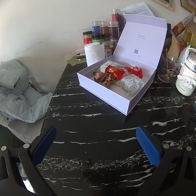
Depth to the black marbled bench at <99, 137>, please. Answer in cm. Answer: The black marbled bench at <99, 137> sits about 22.4cm away.
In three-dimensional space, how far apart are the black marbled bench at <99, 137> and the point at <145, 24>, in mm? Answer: Straight line: 524mm.
